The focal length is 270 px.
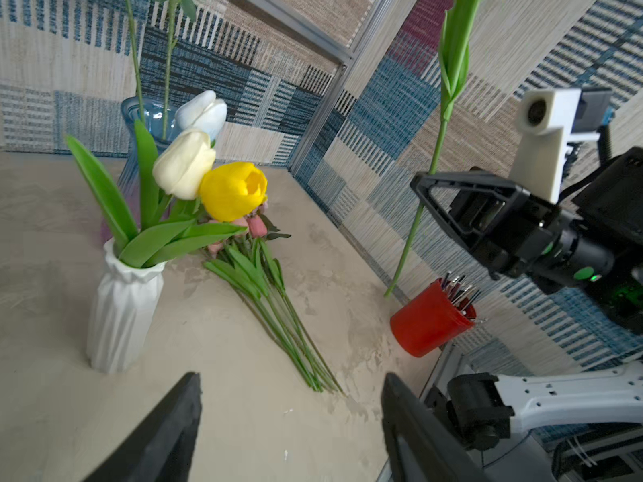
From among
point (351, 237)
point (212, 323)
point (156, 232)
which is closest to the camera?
point (156, 232)

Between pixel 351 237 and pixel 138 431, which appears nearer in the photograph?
pixel 138 431

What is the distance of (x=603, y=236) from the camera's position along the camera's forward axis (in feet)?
0.965

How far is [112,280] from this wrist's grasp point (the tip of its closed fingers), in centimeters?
21.3

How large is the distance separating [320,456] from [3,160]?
65.9 cm

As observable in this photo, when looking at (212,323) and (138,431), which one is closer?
(138,431)

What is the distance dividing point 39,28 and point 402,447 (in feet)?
2.051

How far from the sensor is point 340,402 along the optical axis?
465 mm

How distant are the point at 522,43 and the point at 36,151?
98.7 cm

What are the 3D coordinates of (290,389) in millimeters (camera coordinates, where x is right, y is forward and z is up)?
(-51, 428, -217)

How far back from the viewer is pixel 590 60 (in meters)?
0.557

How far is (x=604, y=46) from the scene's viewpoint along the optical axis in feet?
1.784

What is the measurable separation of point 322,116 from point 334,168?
0.172m

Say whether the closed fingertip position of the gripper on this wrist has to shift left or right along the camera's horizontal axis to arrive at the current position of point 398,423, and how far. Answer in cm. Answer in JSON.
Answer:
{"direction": "right", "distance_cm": 3.4}

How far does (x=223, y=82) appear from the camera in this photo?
62.3cm

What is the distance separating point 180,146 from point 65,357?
306 mm

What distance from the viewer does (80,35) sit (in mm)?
387

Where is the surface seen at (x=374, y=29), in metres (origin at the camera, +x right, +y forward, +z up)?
(0.148, 0.782, 0.572)

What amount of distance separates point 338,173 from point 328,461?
0.750 metres

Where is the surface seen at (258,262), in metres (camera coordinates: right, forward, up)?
(-0.124, 0.511, -0.037)

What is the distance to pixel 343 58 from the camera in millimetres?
796

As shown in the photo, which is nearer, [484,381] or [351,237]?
[484,381]

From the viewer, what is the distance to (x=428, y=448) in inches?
2.96

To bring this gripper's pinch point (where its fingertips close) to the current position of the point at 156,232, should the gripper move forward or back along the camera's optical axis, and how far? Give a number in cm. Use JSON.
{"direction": "forward", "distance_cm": 9.0}

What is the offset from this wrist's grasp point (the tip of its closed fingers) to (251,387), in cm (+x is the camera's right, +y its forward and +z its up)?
(-9.4, 29.6, -15.3)

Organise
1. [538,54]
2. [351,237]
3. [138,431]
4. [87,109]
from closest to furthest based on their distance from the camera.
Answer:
[138,431], [87,109], [538,54], [351,237]

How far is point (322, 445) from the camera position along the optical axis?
1.313 ft
